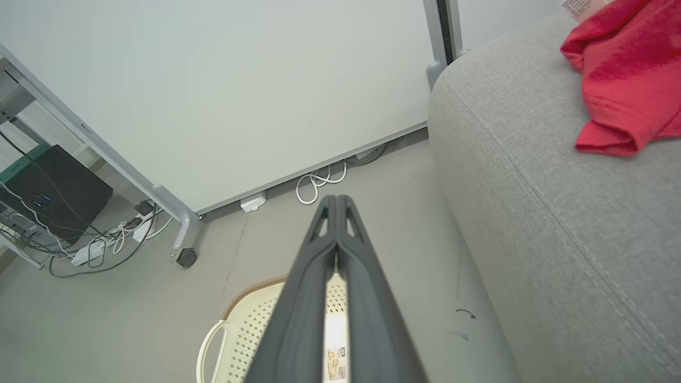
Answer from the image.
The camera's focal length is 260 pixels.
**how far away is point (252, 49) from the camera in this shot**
about 0.622 m

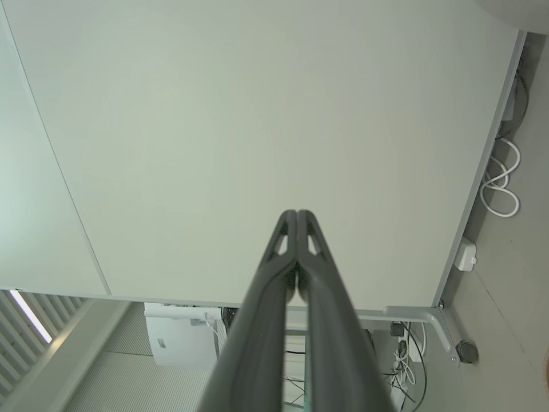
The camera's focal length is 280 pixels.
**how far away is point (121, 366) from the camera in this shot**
about 2.764 m

